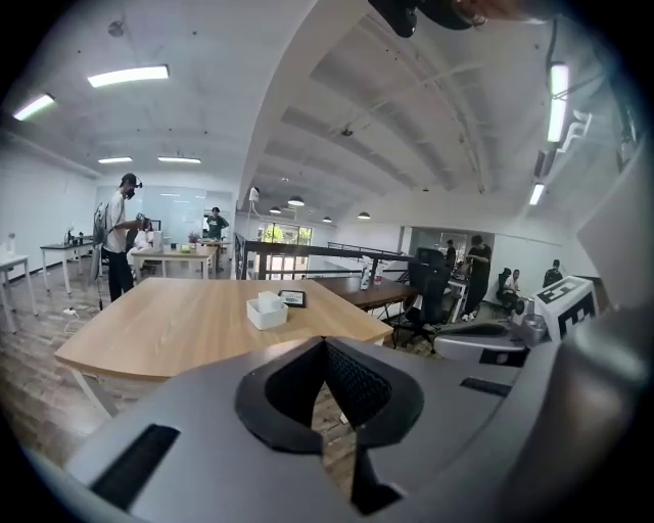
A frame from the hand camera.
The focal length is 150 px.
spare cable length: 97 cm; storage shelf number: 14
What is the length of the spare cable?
97 cm
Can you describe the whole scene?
This is a wide fisheye view of a bright, open workspace with white walls, a white ceiling and a wood-look floor. A large light wood table stands close to the camera with a small white container on it, and the grey and black parts of a device fill the bottom of the view. Several people are standing or sitting further back near other tables and equipment.
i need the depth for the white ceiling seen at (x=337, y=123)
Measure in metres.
about 2.64 m
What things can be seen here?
There are wooden tables, a small white container, a black office chair, ceiling lights, a railing, several people and grey and black device parts.
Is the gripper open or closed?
It looks open.
